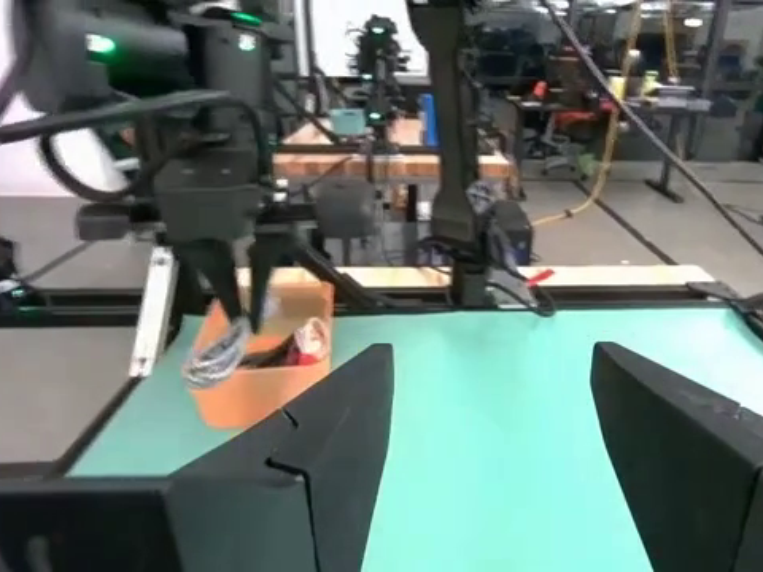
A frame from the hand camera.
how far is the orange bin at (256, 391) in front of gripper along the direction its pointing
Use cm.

Roughly 29.9 centimeters ahead of the tips.

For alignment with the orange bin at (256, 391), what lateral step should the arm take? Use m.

Roughly 0.188 meters left.

